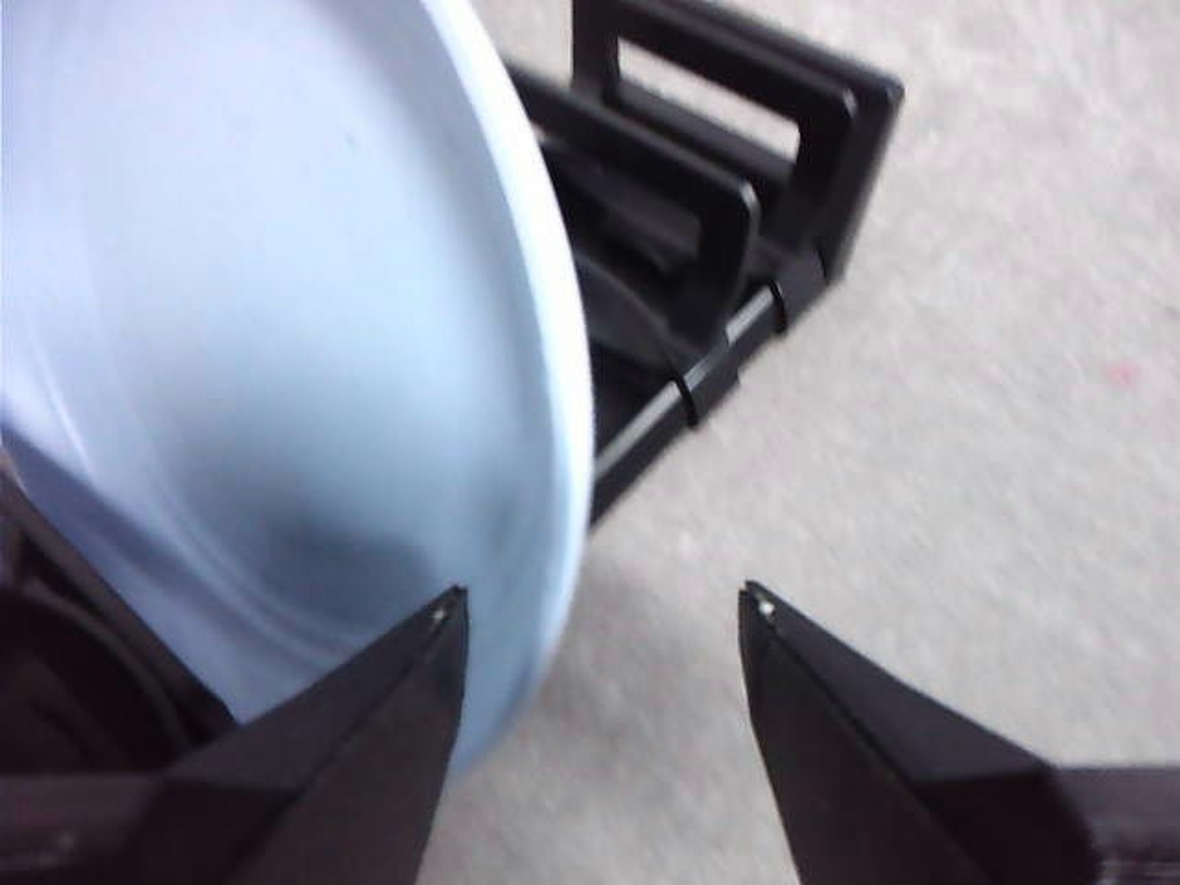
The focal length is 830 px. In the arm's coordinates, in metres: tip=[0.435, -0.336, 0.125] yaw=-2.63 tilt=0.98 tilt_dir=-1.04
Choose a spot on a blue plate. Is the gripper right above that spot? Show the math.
Blue plate: pixel (279, 332)
Going straight down, the gripper lands at: (620, 784)
Offset right in the image ≈ -0.066 m
Offset up in the image ≈ 0.066 m
Image right, in the arm's axes = (cos(yaw), sin(yaw)) = (cos(-2.63), sin(-2.63)) = (-0.872, -0.490)
Image up, in the arm's axes = (-sin(yaw), cos(yaw)) = (0.490, -0.872)
Move = offset right × image right + offset up × image up = -0.066 × (-0.872, -0.490) + 0.066 × (0.490, -0.872) = (0.090, -0.025) m
Target = tip + move = (0.435, -0.336) + (0.090, -0.025) = (0.525, -0.361) m
Distance to move = √(0.090² + (-0.025)²) = 0.093 m
Lined up (within 0.02 m)? 0.093 ≥ 0.02, so no
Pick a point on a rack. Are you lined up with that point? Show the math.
Rack: pixel (738, 185)
Going straight down, the gripper lands at: (620, 784)
Offset right in the image ≈ 0.036 m
Offset up in the image ≈ 0.130 m
Image right, in the arm's axes = (cos(yaw), sin(yaw)) = (cos(-2.63), sin(-2.63)) = (-0.872, -0.490)
Image up, in the arm's axes = (-sin(yaw), cos(yaw)) = (0.490, -0.872)
Move = offset right × image right + offset up × image up = 0.036 × (-0.872, -0.490) + 0.130 × (0.490, -0.872) = (0.032, -0.131) m
Target = tip + move = (0.435, -0.336) + (0.032, -0.131) = (0.467, -0.467) m
Distance to move = √(0.032² + (-0.131)²) = 0.135 m
Lined up (within 0.02 m)? 0.135 ≥ 0.02, so no
